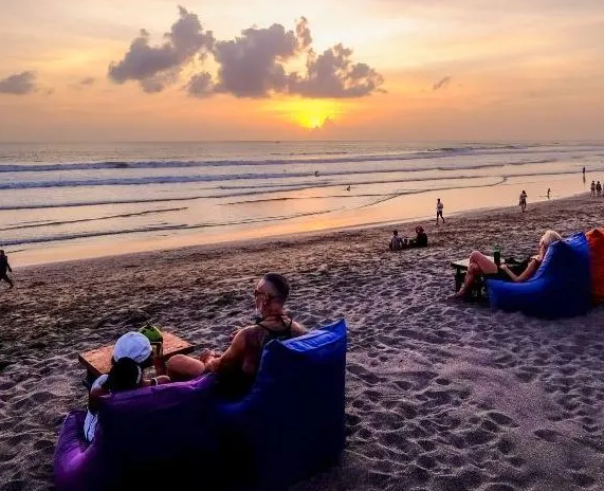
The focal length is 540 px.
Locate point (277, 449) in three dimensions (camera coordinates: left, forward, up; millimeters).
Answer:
(180, 4063, -1505)

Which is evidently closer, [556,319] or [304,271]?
[556,319]

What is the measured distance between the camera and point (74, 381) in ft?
21.5

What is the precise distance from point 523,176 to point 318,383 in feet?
172

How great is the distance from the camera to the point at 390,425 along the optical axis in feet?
16.6

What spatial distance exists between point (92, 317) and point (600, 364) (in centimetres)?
792

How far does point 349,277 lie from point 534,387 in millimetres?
6150

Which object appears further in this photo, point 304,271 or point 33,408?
point 304,271

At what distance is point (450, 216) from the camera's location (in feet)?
86.0

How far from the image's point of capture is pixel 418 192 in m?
37.6

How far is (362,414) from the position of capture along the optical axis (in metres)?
5.30

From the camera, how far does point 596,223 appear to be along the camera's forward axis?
20.1 meters

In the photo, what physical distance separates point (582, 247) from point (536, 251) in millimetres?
5324

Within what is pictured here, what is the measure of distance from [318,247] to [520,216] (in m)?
11.5

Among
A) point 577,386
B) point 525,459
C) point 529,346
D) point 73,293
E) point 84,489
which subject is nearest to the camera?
point 84,489

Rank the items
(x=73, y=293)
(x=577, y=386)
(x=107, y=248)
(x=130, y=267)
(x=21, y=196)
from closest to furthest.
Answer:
(x=577, y=386) < (x=73, y=293) < (x=130, y=267) < (x=107, y=248) < (x=21, y=196)

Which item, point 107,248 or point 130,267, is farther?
point 107,248

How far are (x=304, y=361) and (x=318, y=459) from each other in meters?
0.96

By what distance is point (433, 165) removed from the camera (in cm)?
6513

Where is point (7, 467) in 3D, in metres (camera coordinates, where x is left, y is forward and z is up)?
(2.47, 4.63, -1.86)

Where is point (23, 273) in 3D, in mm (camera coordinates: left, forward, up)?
(7876, 15469, -788)

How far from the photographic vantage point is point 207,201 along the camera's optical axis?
3288 centimetres

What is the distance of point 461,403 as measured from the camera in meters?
5.39
